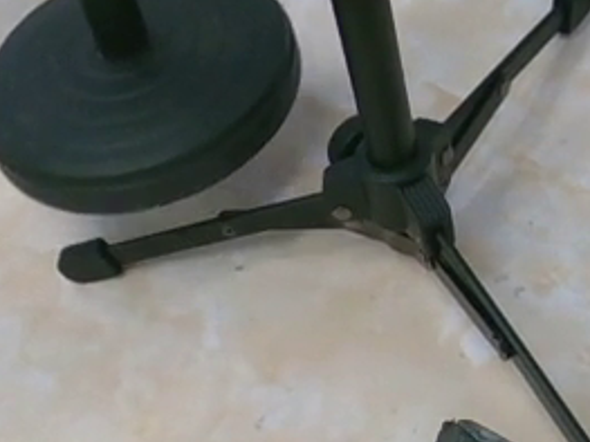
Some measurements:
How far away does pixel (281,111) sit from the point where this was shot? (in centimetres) 31.0cm
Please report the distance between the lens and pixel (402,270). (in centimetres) 32.0cm
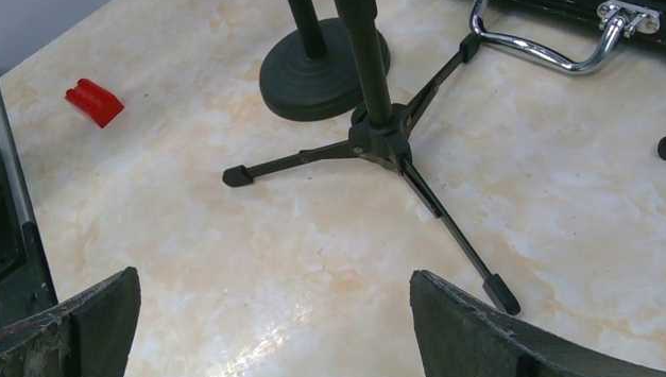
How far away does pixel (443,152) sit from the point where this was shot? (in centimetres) 31.5cm
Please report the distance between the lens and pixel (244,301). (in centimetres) 28.5cm
